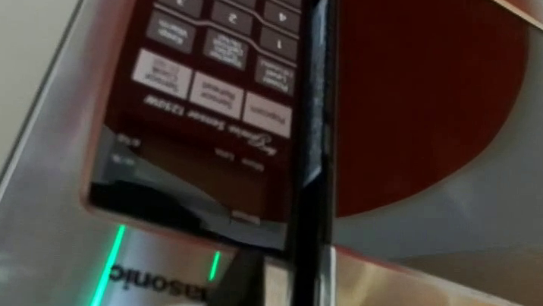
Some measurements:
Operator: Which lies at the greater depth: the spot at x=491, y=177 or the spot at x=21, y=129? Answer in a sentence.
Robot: When the spot at x=491, y=177 and the spot at x=21, y=129 are compared by camera distance, the farther is the spot at x=491, y=177.
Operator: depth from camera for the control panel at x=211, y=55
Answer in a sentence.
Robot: The z-distance from the camera to the control panel at x=211, y=55 is 21.3 centimetres.
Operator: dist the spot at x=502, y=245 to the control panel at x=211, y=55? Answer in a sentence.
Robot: The straight-line distance between the spot at x=502, y=245 and the control panel at x=211, y=55 is 13.5 centimetres.
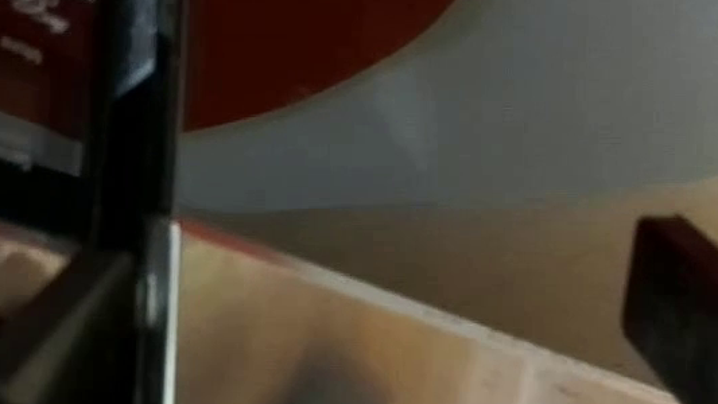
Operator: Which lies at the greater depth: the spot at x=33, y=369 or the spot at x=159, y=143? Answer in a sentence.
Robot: When the spot at x=33, y=369 and the spot at x=159, y=143 are compared by camera distance, the farther is the spot at x=159, y=143.
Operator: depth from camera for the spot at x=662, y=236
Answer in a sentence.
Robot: The z-distance from the camera to the spot at x=662, y=236 is 16.2 centimetres.
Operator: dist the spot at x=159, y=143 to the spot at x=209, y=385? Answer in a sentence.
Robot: The straight-line distance between the spot at x=159, y=143 and the spot at x=209, y=385 is 4.1 centimetres.
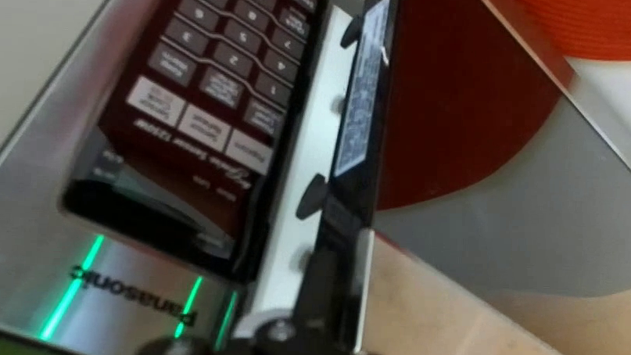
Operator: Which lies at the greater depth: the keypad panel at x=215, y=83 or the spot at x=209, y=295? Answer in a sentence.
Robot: When the keypad panel at x=215, y=83 and the spot at x=209, y=295 are compared by camera distance, the farther is the keypad panel at x=215, y=83.
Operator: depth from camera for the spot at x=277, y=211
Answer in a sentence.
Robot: The z-distance from the camera to the spot at x=277, y=211 is 23.7 centimetres.
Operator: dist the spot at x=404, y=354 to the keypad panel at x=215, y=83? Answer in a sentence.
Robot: The straight-line distance between the spot at x=404, y=354 and the keypad panel at x=215, y=83 is 14.4 centimetres.
